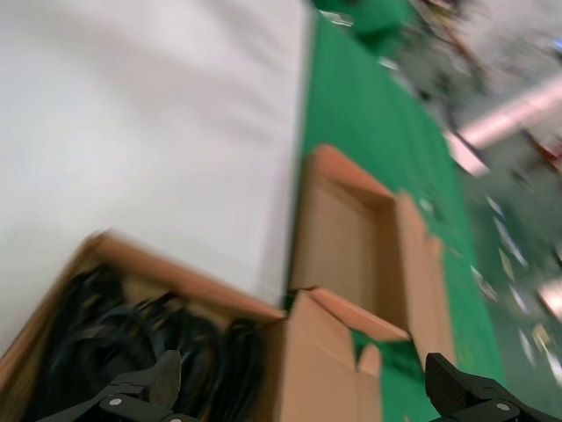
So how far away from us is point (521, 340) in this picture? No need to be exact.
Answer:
Roughly 2.82 meters.
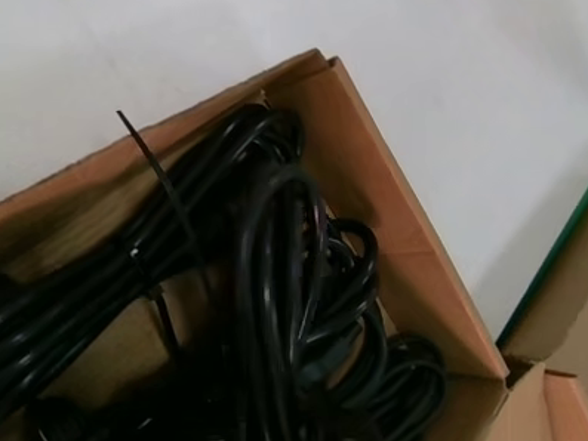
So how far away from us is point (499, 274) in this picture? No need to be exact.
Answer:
Roughly 0.39 meters.
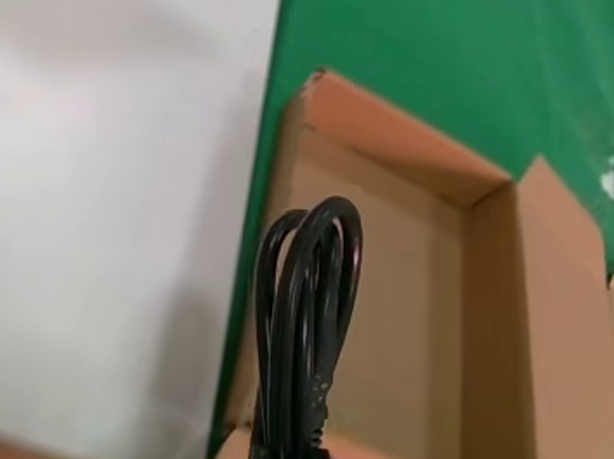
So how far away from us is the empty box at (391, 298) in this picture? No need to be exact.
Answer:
Roughly 0.47 meters.
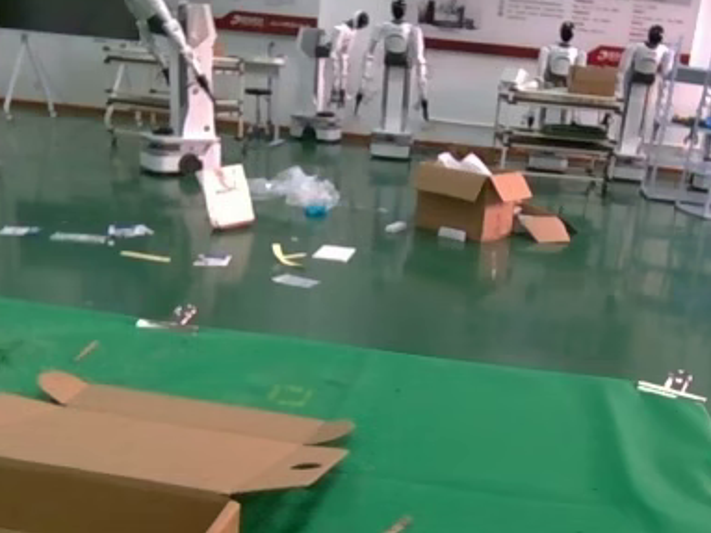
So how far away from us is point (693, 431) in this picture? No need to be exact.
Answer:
Roughly 0.70 meters.
